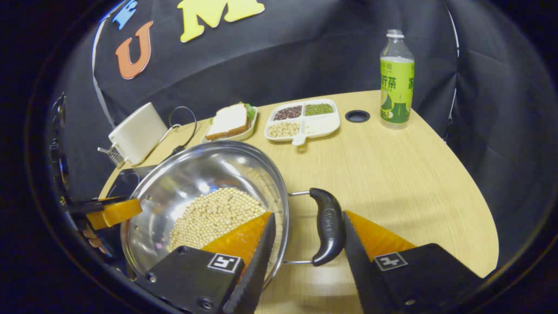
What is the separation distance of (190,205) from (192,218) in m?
0.031

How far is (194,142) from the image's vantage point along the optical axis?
1.556 ft

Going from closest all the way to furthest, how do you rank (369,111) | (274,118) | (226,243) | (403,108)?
(226,243) < (403,108) < (369,111) < (274,118)

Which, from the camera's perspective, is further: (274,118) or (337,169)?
(274,118)

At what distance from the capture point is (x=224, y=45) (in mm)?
502

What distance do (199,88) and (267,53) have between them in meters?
0.331

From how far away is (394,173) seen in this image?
20.8 centimetres

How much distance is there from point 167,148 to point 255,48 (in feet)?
1.613

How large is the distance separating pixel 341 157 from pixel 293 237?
0.532 feet

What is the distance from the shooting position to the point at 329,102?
0.408m

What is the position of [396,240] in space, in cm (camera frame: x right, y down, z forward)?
(7.0, 6.2, 7.8)

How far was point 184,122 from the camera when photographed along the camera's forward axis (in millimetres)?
742

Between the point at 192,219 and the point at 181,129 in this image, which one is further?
the point at 181,129

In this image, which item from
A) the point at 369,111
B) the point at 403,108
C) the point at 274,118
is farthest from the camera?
the point at 274,118

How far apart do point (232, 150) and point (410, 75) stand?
30.8 centimetres

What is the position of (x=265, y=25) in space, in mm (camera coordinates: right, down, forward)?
(-70, -509, 433)

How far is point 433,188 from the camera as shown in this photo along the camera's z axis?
0.532ft

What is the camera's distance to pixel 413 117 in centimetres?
27.9

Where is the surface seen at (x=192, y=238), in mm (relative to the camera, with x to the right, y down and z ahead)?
(-130, 132, 202)

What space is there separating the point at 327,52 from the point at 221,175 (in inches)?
21.50

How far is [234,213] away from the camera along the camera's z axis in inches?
8.71

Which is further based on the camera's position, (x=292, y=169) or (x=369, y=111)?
(x=369, y=111)

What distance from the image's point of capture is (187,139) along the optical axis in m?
0.505
